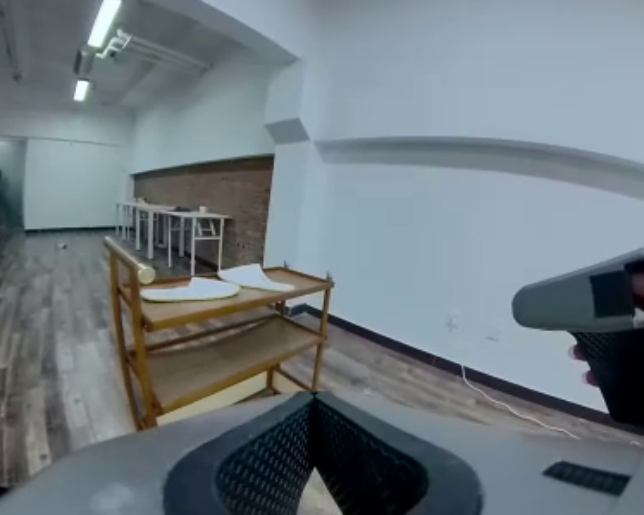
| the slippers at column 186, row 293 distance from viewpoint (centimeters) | 63.8 |
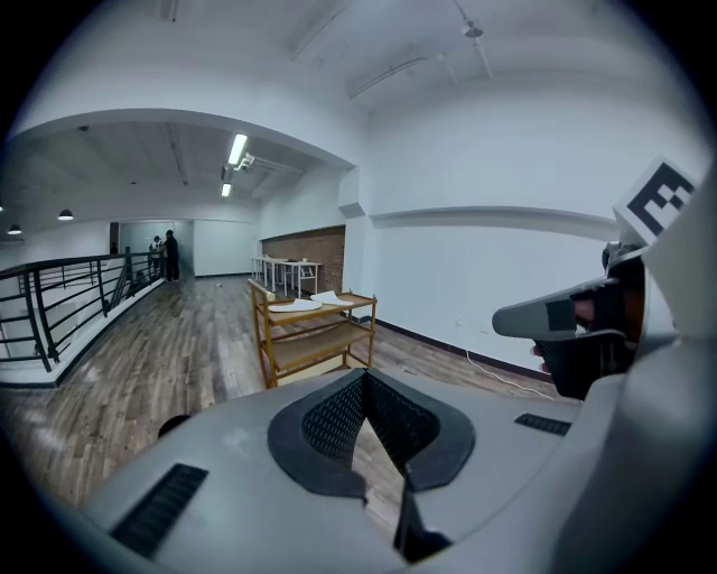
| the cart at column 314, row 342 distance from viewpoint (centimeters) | 93.3 |
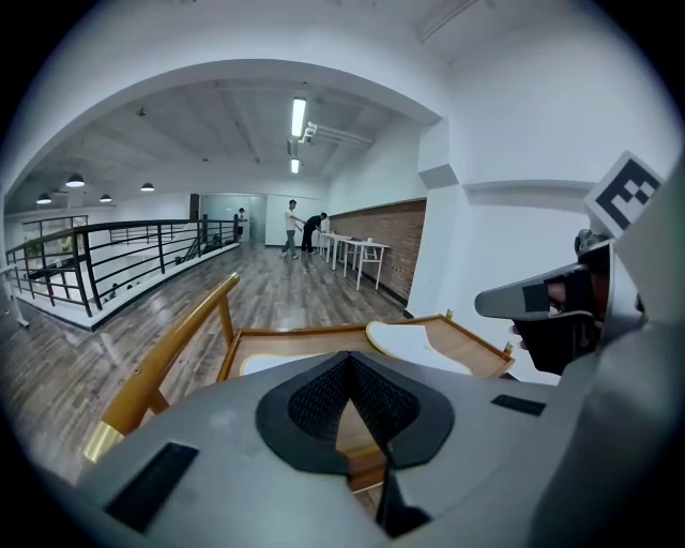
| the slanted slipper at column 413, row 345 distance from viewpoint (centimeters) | 34.0 |
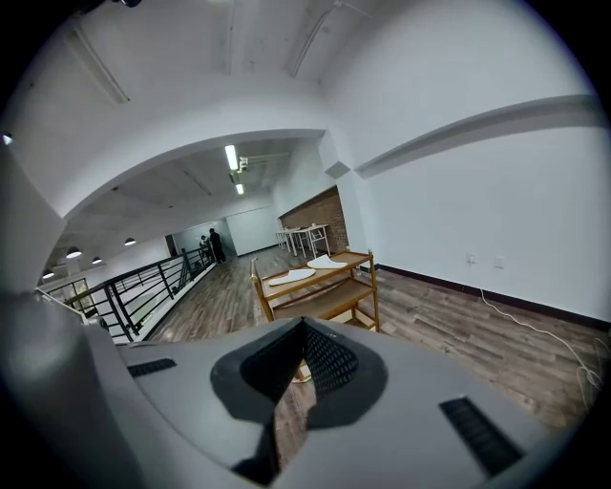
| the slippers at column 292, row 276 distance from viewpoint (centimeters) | 78.6 |
